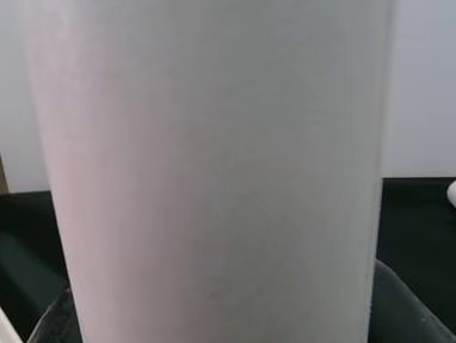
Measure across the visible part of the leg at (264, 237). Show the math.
Real span ≈ 3.7 cm
Opposite edges: (61, 237), (376, 237)
Span in the image = 376 - 61 = 315 px
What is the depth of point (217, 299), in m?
0.051
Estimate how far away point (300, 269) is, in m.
0.052
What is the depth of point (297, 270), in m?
0.052
